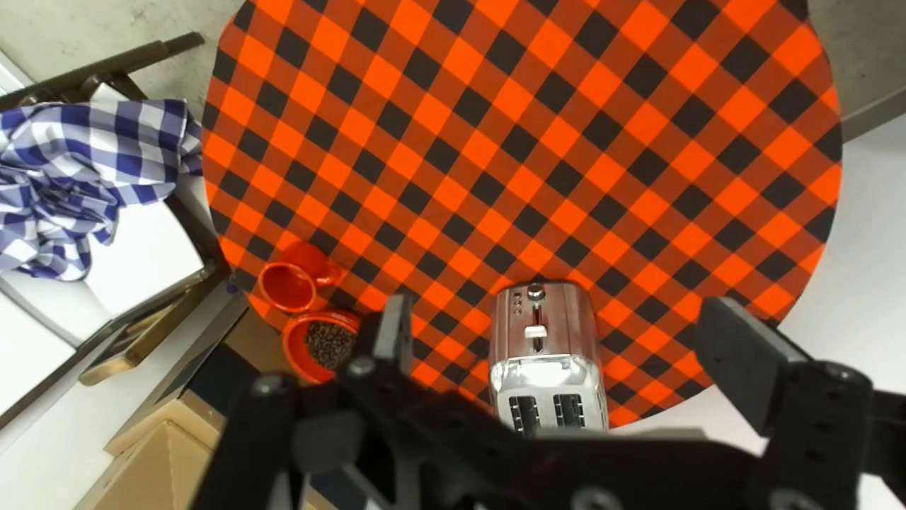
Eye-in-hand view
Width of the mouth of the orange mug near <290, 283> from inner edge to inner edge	0.080 m
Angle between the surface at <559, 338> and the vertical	8 deg
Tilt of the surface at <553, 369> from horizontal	38 deg
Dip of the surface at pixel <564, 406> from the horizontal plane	6 deg
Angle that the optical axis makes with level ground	58 deg
